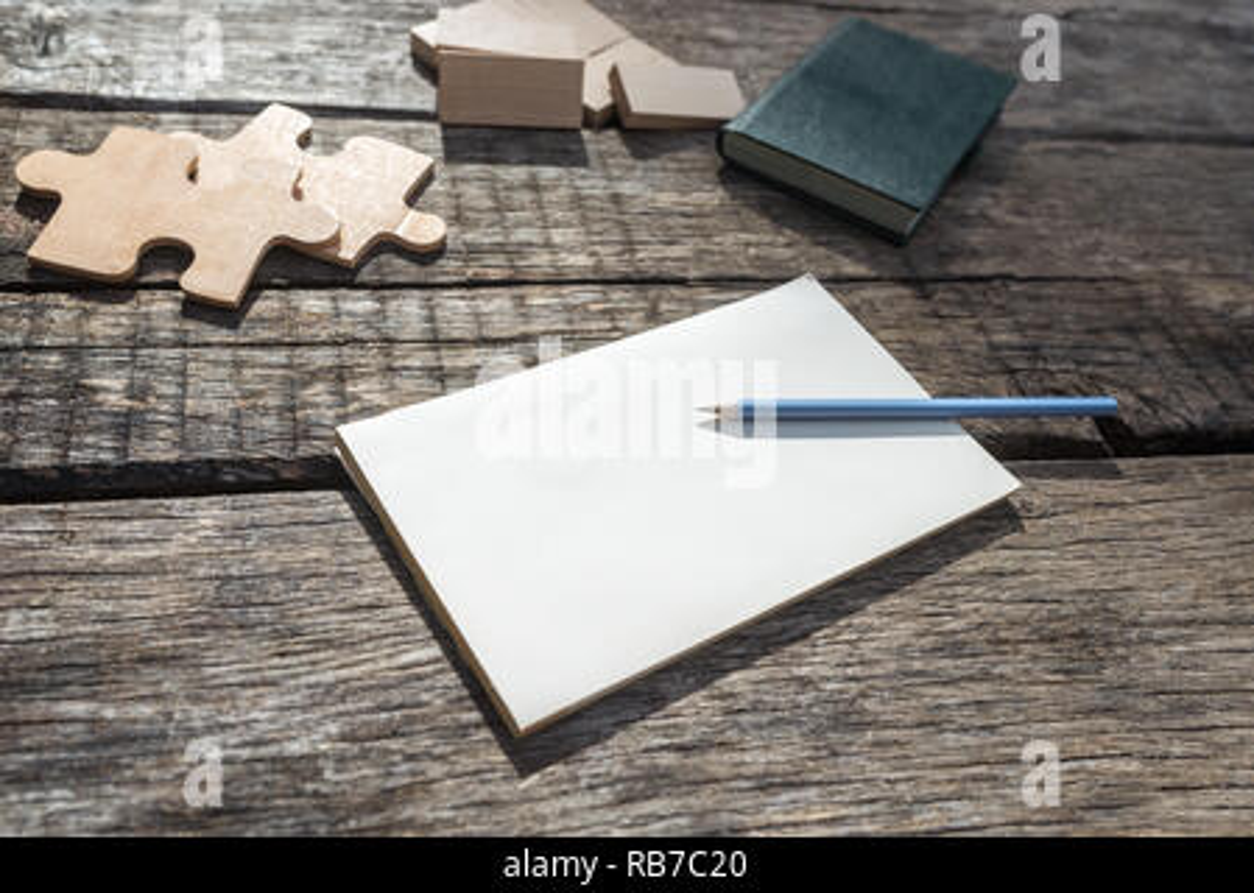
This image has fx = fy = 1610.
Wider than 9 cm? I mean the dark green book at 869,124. Yes.
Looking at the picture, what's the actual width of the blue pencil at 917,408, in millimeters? Close to 7 mm.
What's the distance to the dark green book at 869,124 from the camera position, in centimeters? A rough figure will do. 83 cm from the camera.
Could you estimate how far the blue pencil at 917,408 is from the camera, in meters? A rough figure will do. I'd say 0.68 m.
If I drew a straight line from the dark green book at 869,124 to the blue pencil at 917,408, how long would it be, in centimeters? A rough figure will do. They're about 21 cm apart.
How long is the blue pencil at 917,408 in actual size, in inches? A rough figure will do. It comes to about 7 in.
